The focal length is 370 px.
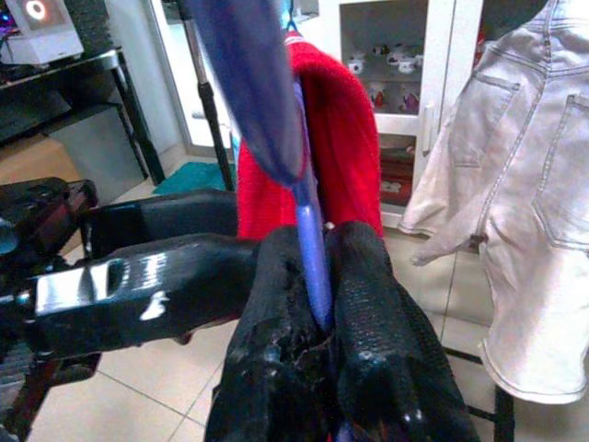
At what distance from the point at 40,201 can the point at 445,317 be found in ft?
3.748

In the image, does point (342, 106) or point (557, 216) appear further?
point (557, 216)

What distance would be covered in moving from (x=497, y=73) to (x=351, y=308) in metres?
0.576

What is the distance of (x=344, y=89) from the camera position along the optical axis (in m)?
0.110

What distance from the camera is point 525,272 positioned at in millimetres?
452

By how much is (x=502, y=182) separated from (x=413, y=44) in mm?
590

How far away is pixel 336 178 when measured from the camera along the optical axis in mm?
126

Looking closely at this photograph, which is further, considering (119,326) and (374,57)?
(374,57)

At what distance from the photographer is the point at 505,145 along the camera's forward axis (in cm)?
51.9

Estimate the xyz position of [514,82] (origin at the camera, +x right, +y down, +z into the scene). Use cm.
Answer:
(29.4, -17.9, 50.2)

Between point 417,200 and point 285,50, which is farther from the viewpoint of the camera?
point 417,200

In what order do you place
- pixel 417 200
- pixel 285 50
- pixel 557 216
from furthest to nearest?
1. pixel 417 200
2. pixel 557 216
3. pixel 285 50

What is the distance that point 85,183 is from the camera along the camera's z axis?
0.506ft

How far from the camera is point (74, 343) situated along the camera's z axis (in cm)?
10.1

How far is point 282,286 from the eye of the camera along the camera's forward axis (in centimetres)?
6.8

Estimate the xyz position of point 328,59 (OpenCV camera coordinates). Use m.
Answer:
(0.009, -0.044, 0.105)

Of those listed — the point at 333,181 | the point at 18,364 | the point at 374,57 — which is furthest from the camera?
the point at 374,57

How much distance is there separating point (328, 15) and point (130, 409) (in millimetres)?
1097

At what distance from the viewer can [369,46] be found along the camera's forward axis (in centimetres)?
101.0

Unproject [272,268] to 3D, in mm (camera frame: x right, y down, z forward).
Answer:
(-4, 10, 73)

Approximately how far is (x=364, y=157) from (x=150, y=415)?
0.955 metres

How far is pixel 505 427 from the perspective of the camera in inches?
32.64

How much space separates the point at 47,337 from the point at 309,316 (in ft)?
0.249
